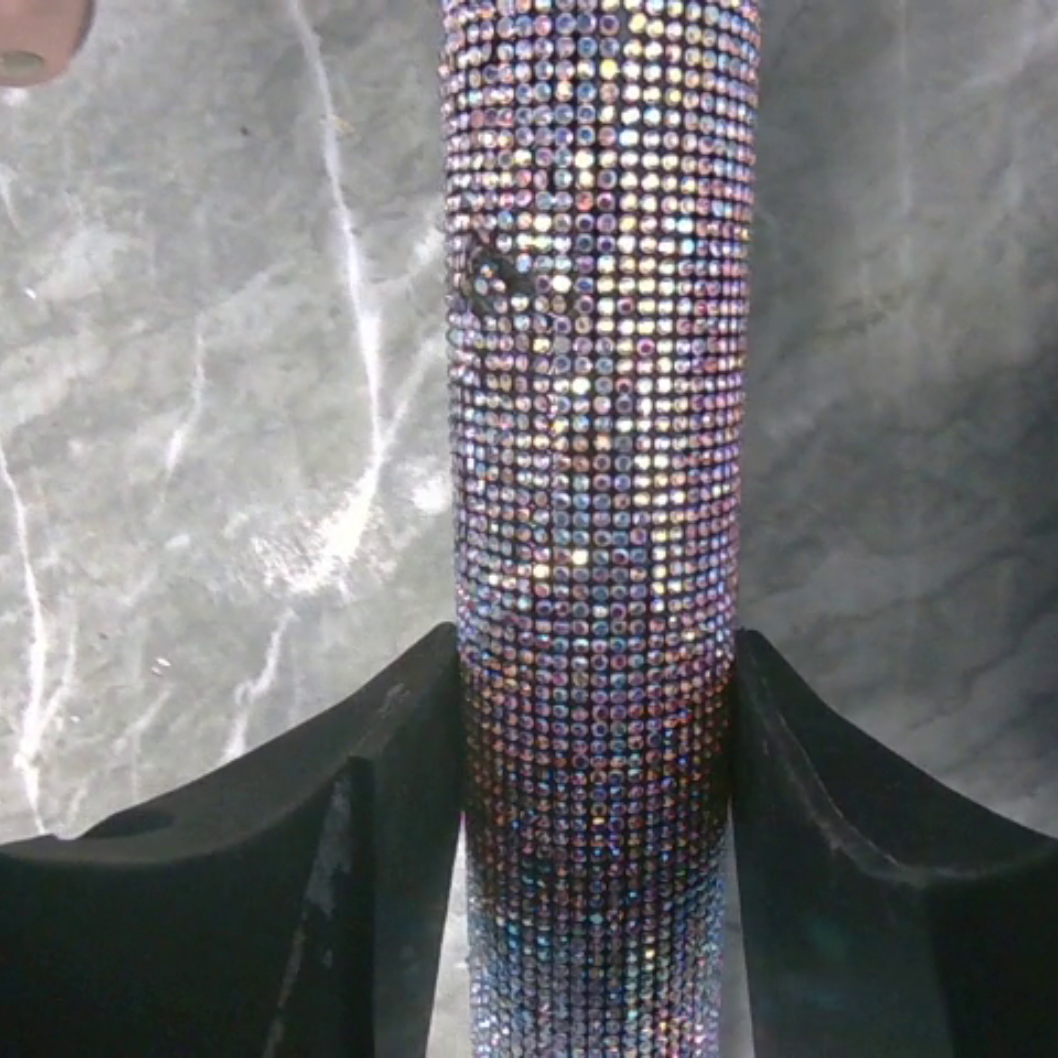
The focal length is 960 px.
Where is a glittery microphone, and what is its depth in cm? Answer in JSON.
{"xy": [594, 87], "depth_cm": 9.8}
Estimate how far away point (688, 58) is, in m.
0.10
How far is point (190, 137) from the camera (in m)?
0.16
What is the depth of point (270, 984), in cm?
6.1
